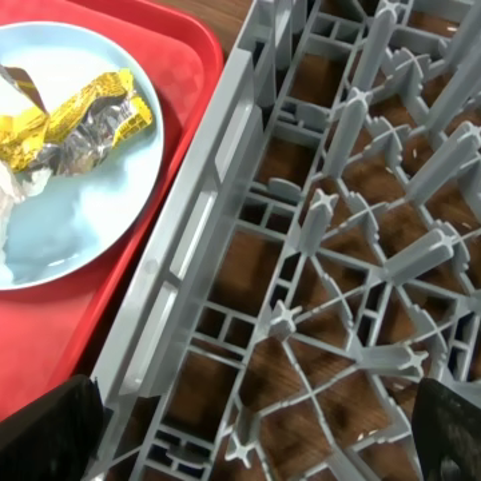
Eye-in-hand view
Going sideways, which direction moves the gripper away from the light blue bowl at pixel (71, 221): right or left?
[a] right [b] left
[a]

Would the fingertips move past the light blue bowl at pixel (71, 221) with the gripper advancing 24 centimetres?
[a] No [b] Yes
[b]

